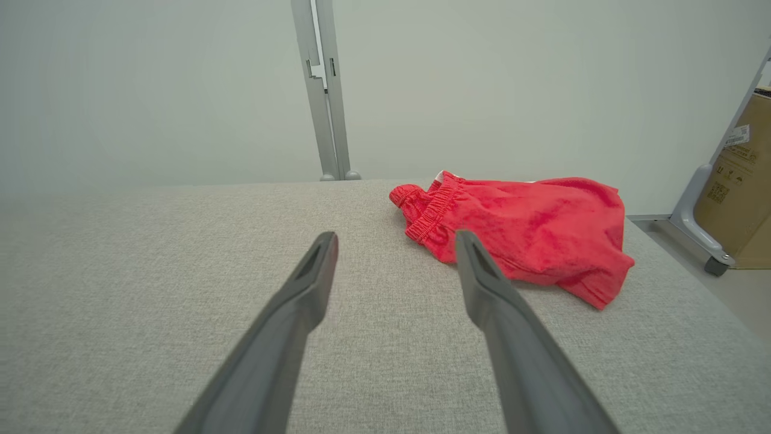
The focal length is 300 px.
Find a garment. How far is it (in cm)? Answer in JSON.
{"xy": [547, 223], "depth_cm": 24.9}
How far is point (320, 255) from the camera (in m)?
0.093
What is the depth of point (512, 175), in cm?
74.2
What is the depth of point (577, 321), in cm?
21.9
